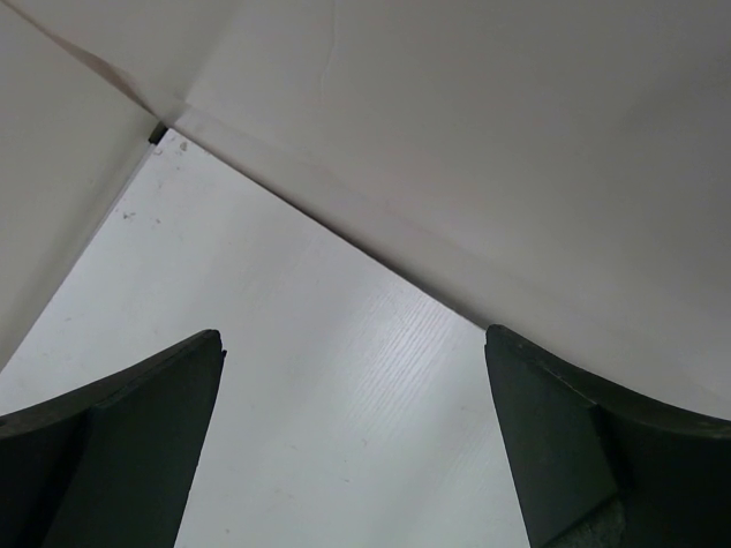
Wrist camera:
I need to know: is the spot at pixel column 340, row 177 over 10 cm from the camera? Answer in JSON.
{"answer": true}
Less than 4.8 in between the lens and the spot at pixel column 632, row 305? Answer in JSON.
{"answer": false}
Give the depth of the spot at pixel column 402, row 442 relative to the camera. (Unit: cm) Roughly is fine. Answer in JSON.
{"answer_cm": 39}
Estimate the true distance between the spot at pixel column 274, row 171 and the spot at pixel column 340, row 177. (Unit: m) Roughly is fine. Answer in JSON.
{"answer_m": 0.11}
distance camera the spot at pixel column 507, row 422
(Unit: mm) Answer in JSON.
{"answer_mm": 124}
